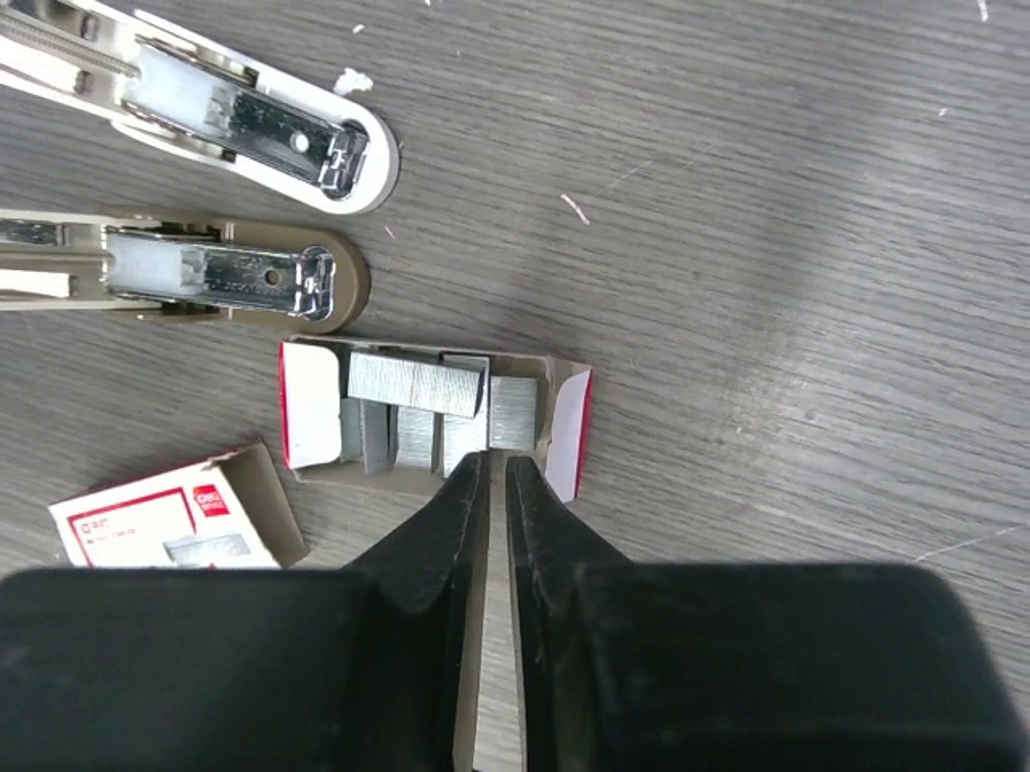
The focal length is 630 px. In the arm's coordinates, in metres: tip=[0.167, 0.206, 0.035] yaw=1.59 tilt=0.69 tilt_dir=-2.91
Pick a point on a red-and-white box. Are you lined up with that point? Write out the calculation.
Red-and-white box: pixel (216, 513)
Where the gripper would land if lowered straight down: (510, 447)
Gap right in the picture ≈ -0.081 m
Gap up in the picture ≈ -0.020 m
Picture right, in the arm's axes = (cos(yaw), sin(yaw)) = (cos(1.59), sin(1.59)) = (-0.019, 1.000)
Picture up, in the arm's axes = (-sin(yaw), cos(yaw)) = (-1.000, -0.019)
Move = gap right · picture right + gap up · picture up = -0.081 · (-0.019, 1.000) + (-0.020) · (-1.000, -0.019) = (0.022, -0.081) m
Target = tip + move = (0.167, 0.206) + (0.022, -0.081) = (0.189, 0.125) m
Length of the move = √(0.022² + (-0.081)²) = 0.084 m
Lined up (within 0.02 m)? 0.084 ≥ 0.02, so no
